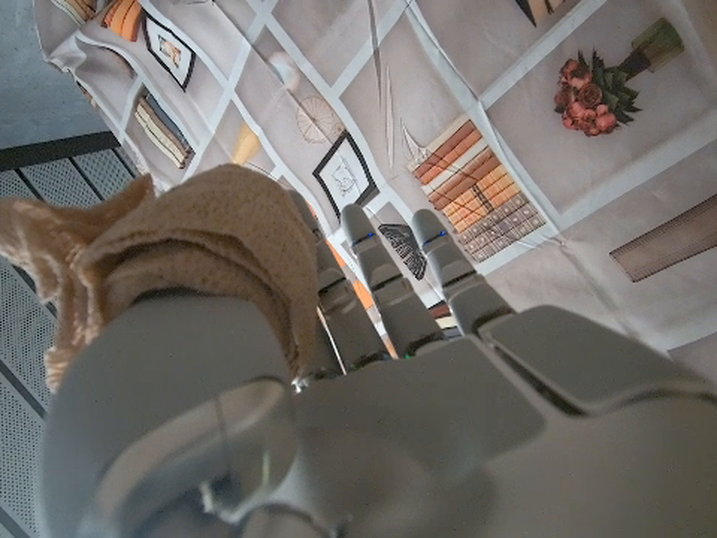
- Can you tell me which is farther away, the spot at column 477, row 305 or the spot at column 396, row 127?
- That would be the spot at column 396, row 127.
- Can you tell me which is farther away, the spot at column 548, row 136 or the spot at column 54, row 138?
- That would be the spot at column 54, row 138.
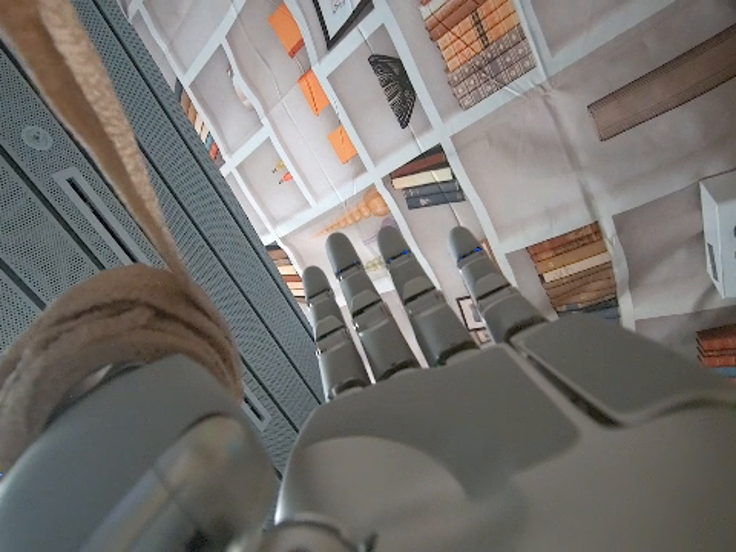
- Can you tell me which is farther away, the spot at column 207, row 276 or the spot at column 431, row 221?
- That would be the spot at column 207, row 276.
- Can you tell me which is farther away, the spot at column 39, row 253 or the spot at column 338, row 221?
- That would be the spot at column 39, row 253.
